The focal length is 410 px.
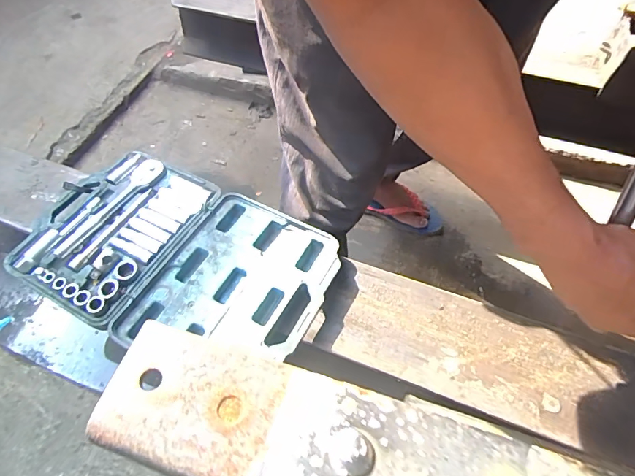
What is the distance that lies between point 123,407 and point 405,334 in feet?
1.234

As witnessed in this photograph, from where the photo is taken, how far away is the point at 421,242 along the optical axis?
1.036 metres

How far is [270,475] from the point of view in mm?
144

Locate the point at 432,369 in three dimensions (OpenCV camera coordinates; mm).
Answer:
(125, 143, 462)

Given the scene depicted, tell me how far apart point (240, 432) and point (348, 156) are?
38.6 cm

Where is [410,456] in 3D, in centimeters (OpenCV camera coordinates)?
(3.2, 7.7, 14.9)

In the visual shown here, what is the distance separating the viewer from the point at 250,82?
1.243 metres

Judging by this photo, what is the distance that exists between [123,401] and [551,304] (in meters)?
0.962

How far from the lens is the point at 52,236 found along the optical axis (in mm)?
501

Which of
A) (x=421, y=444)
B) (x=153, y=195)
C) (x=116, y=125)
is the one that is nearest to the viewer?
(x=421, y=444)

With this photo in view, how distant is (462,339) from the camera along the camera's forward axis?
0.486 metres

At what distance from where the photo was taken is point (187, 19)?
3.285ft

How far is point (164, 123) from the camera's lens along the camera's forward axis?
48.31 inches

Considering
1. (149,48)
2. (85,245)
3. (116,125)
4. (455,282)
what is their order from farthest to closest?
(149,48) → (116,125) → (455,282) → (85,245)

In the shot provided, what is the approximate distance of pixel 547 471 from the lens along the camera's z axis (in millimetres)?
148

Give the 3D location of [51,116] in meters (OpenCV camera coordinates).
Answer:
(-0.778, -0.356, 1.136)

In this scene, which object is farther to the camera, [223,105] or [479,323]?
[223,105]

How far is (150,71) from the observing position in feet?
4.291

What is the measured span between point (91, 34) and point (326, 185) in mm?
1349

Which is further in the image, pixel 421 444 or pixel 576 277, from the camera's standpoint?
pixel 576 277

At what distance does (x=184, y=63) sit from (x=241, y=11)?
0.504m

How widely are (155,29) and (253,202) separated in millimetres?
1177

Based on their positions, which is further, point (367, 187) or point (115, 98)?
point (115, 98)
